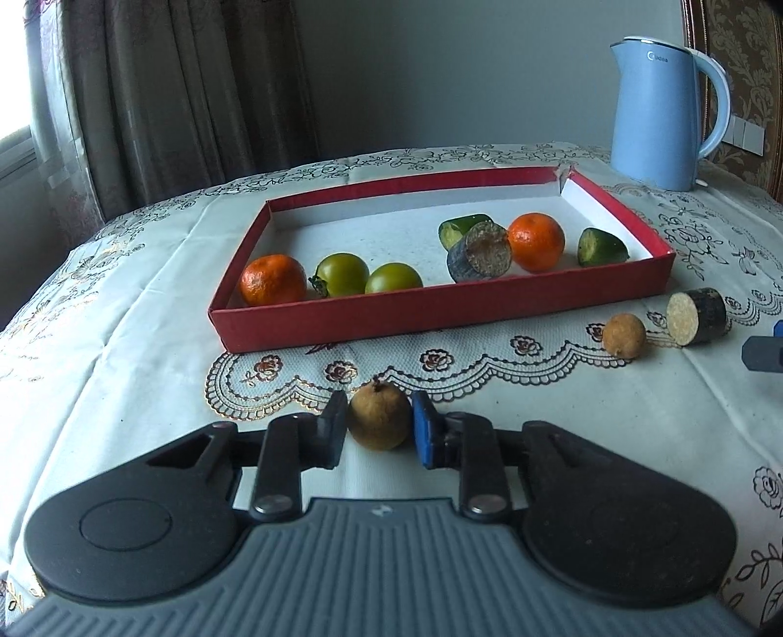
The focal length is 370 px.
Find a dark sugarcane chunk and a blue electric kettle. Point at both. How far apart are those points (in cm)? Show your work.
Dark sugarcane chunk: at (479, 255), depth ≈ 21.7 cm
Blue electric kettle: at (659, 149), depth ≈ 37.5 cm
Offset in the image plane ≈ 39.6 cm
Depth offset = 37.5 − 21.7 = 15.8 cm
Distance = √(offset in the image plane² + depth offset²) = √(39.6² + 15.8²) = 42.6 cm
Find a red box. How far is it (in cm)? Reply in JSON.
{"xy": [316, 321], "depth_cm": 20.2}
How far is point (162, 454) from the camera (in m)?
0.075
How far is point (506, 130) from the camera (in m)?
1.008
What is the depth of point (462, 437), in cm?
9.1
